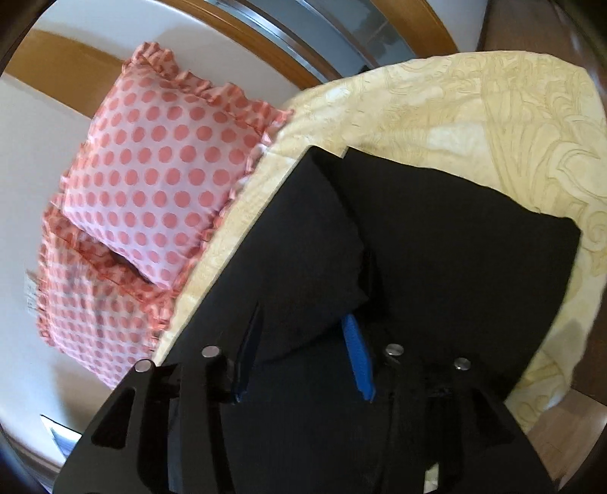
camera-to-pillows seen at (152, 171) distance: 12.7 inches
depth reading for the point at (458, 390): 2.0 inches
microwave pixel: Not in this picture
